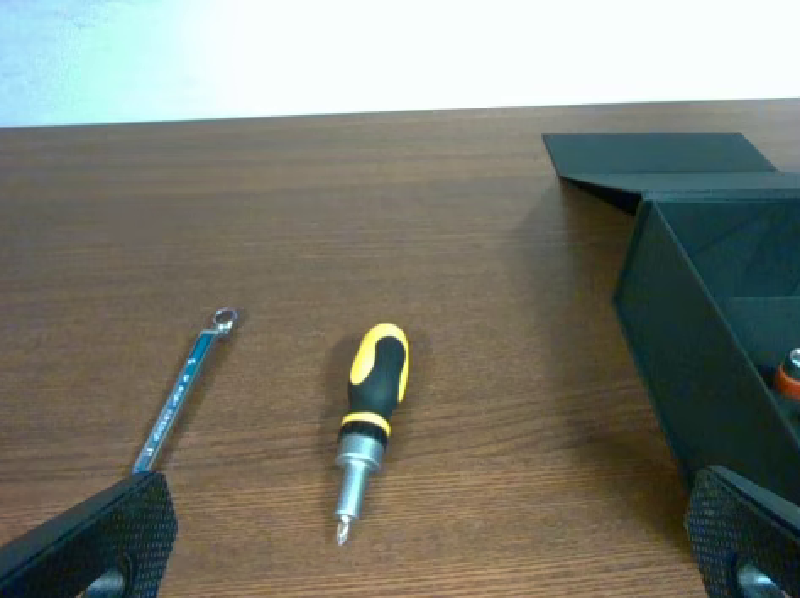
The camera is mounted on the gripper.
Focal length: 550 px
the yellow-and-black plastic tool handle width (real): 2.8 cm
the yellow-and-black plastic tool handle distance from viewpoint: 28.2 cm
